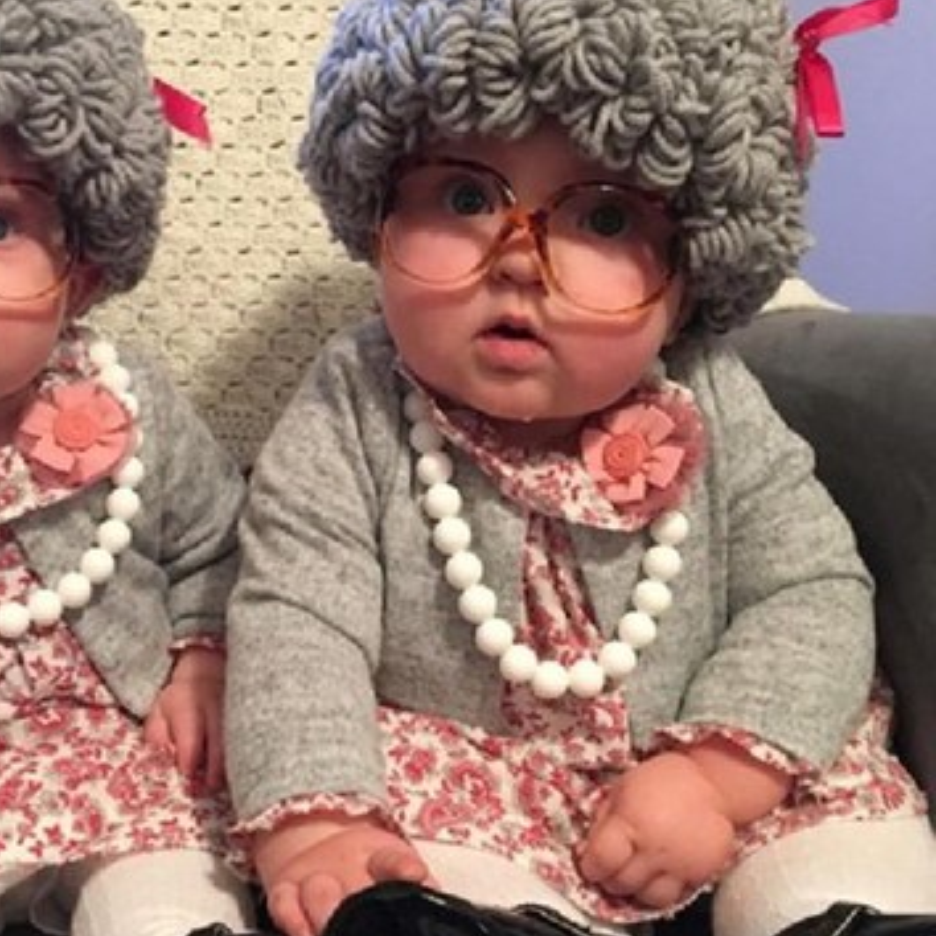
### How far away does the floral dress at (569, 731) sit from the point where this was shot? Report lengths in centimetres. Roughly is fine.
121 centimeters

